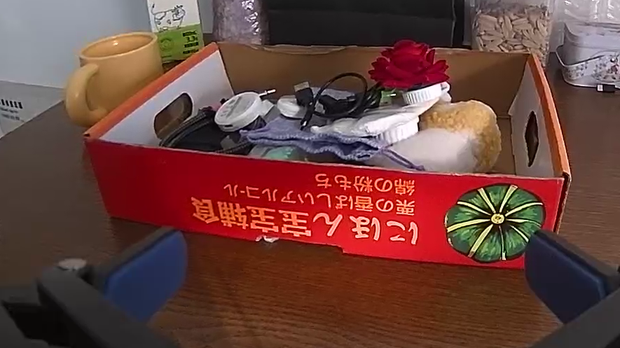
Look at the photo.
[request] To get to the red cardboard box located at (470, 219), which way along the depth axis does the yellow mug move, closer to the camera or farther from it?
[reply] closer
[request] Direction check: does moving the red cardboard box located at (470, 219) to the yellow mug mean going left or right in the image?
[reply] left
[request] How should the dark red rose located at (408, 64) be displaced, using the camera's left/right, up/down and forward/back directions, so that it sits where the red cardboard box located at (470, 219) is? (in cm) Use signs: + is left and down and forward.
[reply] [-2.9, +9.7, -7.7]
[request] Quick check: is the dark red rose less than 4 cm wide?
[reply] nope
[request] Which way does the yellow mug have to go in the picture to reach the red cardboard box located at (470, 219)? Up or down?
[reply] down
